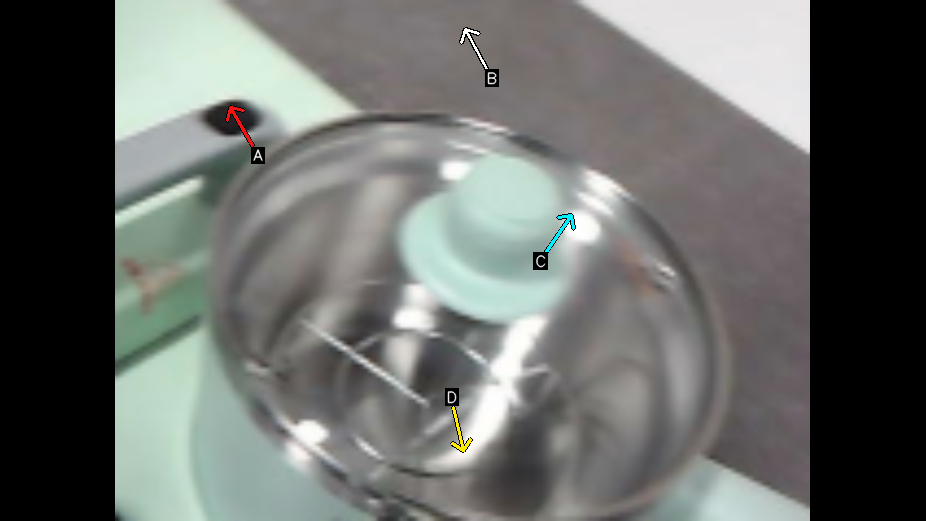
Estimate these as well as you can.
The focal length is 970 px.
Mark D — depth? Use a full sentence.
Mark D has a depth from the camera of 33.4 cm.

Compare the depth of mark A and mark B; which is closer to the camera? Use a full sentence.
Between mark B and mark A, the nearer to the camera turns out to be mark A.

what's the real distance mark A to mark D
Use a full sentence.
A straight line from mark A to mark D would be 14.8 cm long.

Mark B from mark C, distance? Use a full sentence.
The vector from mark B to mark C has a length of 35.9 cm.

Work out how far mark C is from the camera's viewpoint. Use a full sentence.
Looking through the camera, mark C is about 33.3 cm away.

